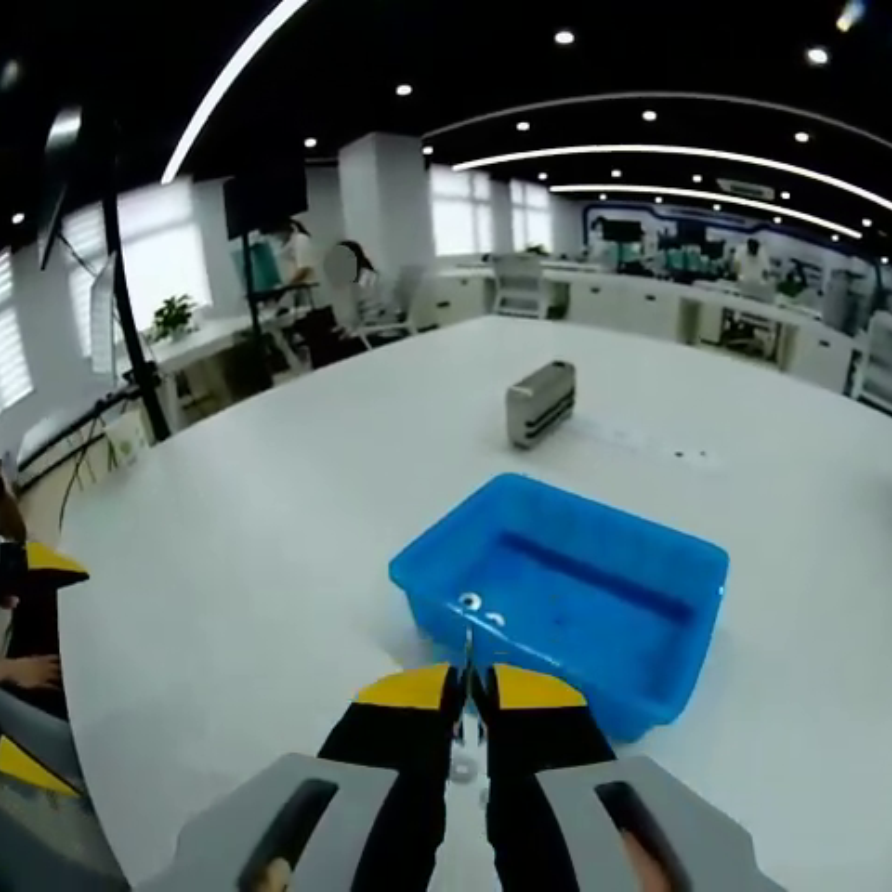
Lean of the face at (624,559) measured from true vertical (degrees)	9
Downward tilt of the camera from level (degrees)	28
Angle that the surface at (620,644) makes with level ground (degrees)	0
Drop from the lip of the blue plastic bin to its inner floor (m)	0.050
